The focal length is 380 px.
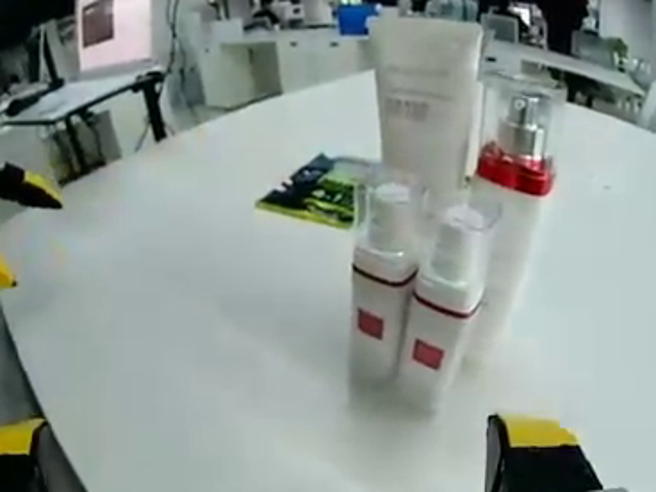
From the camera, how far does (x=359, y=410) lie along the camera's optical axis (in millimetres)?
200

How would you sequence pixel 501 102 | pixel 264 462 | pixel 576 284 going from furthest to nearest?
pixel 576 284, pixel 264 462, pixel 501 102

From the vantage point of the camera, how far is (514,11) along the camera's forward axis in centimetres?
349.0

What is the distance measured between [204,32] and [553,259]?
3741mm

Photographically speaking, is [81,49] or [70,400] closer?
[70,400]

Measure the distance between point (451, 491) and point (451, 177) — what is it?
6.29 inches

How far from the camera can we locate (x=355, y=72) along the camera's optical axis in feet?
8.377

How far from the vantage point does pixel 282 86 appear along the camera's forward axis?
118.87 inches

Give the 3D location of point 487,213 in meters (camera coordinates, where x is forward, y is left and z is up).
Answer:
(0.137, -0.062, 0.013)

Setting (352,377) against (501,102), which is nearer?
(501,102)

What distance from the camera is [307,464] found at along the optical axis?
0.567ft

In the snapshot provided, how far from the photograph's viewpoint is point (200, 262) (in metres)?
0.323

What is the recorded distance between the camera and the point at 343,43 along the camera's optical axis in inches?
98.16

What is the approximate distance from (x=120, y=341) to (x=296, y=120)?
1.743 ft

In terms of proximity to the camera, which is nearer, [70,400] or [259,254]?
[70,400]

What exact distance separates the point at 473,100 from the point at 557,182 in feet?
1.161

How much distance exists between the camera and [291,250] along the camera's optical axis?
330mm

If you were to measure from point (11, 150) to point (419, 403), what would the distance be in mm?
1809

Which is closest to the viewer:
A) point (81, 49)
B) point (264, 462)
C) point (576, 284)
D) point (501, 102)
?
point (501, 102)

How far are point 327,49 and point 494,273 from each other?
2.840 m

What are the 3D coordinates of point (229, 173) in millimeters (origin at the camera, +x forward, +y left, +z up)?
(482, 129, 97)

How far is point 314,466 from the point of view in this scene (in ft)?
0.564

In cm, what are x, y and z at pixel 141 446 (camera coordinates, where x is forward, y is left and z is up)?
(17.6, 10.4, -11.7)
